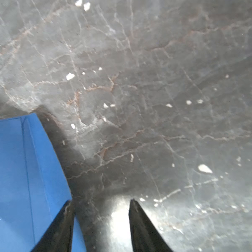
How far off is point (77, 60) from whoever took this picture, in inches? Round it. about 4 inches
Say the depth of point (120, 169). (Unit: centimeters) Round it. about 11 centimeters
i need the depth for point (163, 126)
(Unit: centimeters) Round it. about 11 centimeters
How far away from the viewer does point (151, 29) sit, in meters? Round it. about 0.11 meters
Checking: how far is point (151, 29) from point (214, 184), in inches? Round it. about 4 inches
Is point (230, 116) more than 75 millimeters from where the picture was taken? yes
